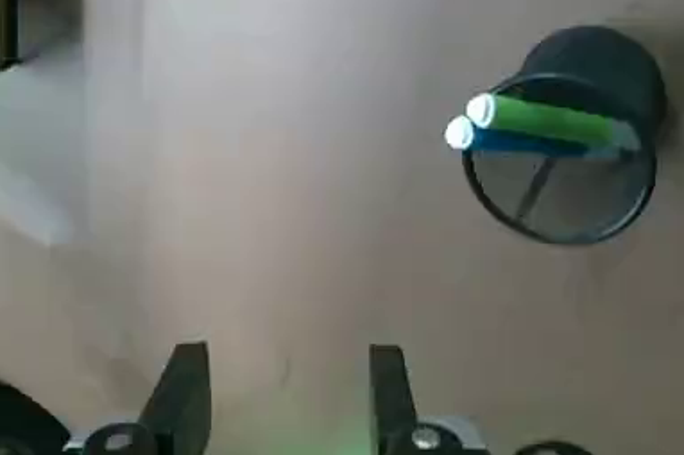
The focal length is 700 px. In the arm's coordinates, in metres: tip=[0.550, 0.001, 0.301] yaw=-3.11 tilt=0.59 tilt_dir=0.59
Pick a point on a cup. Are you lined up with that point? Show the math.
Cup: at (613, 76)
Spot straight below the gripper: (542, 79)
Offset right in the picture ≈ 0.029 m
Offset up in the picture ≈ -0.001 m
Picture right, in the arm's axes = (cos(yaw), sin(yaw)) = (cos(-3.11), sin(-3.11)) = (-1.000, -0.032)
Picture up, in the arm's axes = (-sin(yaw), cos(yaw)) = (0.032, -1.000)
Move = offset right × picture right + offset up × picture up = 0.029 × (-1.000, -0.032) + (-0.001) × (0.032, -1.000) = (-0.029, 0.000) m
New position = tip + move = (0.550, 0.001) + (-0.029, 0.000) = (0.521, 0.001) m
Distance to move = √((-0.029)² + 0.000²) = 0.029 m
Lined up (within 0.02 m)? 0.029 ≥ 0.02, so no
